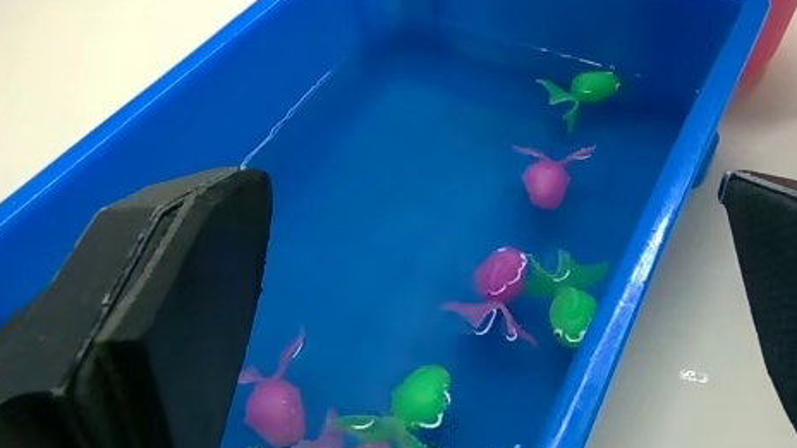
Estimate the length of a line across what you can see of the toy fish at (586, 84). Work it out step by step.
Real size ≈ 3.0 cm
Endpoints: (556, 104), (610, 70)
Size in the image = sqrt((610 - 556)^2 + (104 - 70)^2) = 64 px
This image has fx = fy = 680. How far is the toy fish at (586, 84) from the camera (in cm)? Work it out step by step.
Depth = focal length * real size / size in the image = 680 * 3.0 / 64 = 31.9 cm
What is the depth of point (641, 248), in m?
0.196
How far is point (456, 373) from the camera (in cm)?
23.6
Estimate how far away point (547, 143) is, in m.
0.319
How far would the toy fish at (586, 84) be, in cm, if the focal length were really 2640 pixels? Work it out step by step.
Depth = focal length * real size / size in the image = 2640 * 3.0 / 64 = 123.8 cm
